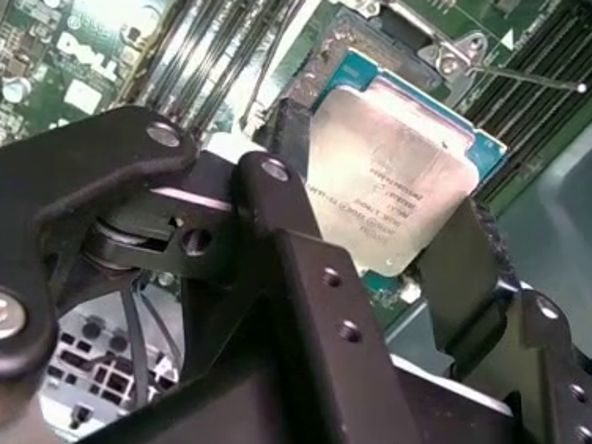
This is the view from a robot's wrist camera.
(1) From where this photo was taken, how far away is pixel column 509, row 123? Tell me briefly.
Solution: Somewhere near 0.265 m.
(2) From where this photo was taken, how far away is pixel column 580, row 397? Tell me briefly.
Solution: Somewhere near 0.095 m.
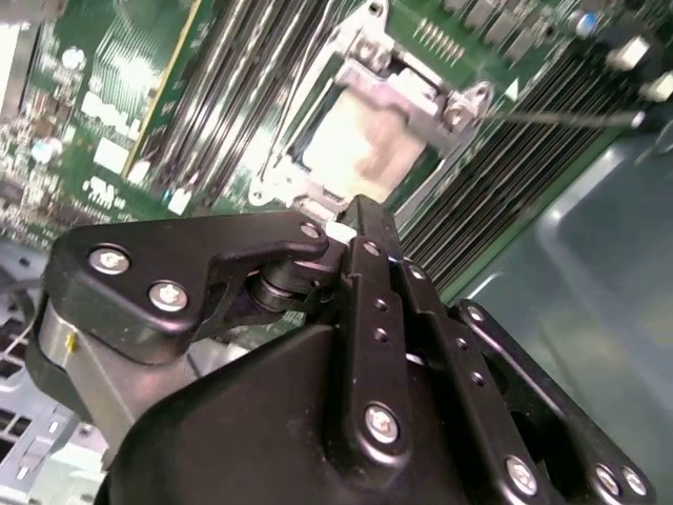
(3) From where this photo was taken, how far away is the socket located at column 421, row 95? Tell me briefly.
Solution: Somewhere near 0.172 m.
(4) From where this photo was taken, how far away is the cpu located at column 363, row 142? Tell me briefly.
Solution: Somewhere near 0.180 m.
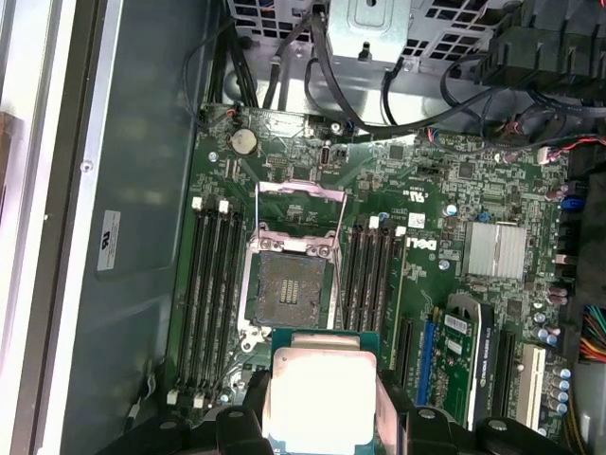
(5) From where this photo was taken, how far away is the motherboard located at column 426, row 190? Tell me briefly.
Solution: Somewhere near 0.304 m.
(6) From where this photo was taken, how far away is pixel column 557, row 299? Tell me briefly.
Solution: Somewhere near 0.296 m.
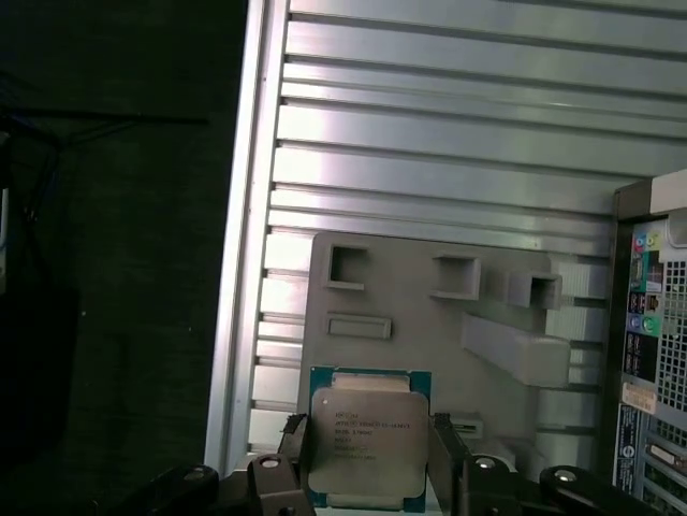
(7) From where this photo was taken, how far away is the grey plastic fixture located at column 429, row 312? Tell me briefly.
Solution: Somewhere near 0.381 m.
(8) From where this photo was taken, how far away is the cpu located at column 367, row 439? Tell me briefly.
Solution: Somewhere near 0.153 m.
